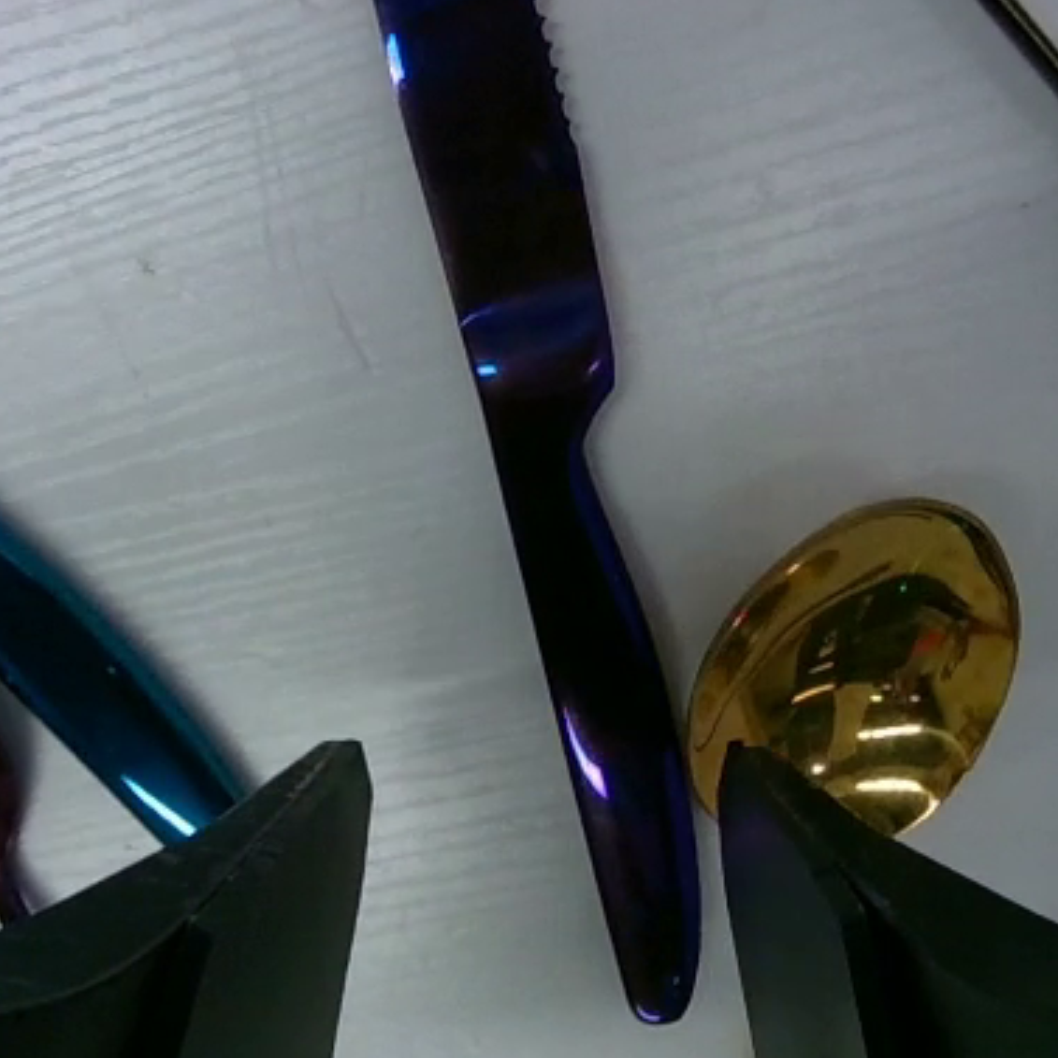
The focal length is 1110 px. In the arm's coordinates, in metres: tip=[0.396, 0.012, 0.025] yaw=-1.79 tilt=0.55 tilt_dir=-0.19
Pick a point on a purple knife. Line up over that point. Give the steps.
Purple knife: at (517, 312)
Going straight down, the gripper lands at: (542, 712)
Offset right in the picture ≈ -0.002 m
Offset up in the picture ≈ 0.059 m
Picture right, in the arm's axes = (cos(yaw), sin(yaw)) = (cos(-1.79), sin(-1.79)) = (-0.217, -0.976)
Picture up, in the arm's axes = (-sin(yaw), cos(yaw)) = (0.976, -0.217)
Move = offset right · picture right + offset up · picture up = -0.002 · (-0.217, -0.976) + 0.059 · (0.976, -0.217) = (0.058, -0.011) m
Target = tip + move = (0.396, 0.012) + (0.058, -0.011) = (0.454, 0.001) m
Length of the move = √(0.058² + (-0.011)²) = 0.059 m
Lined up before the move (within 0.02 m)? 0.059 ≥ 0.02, so no
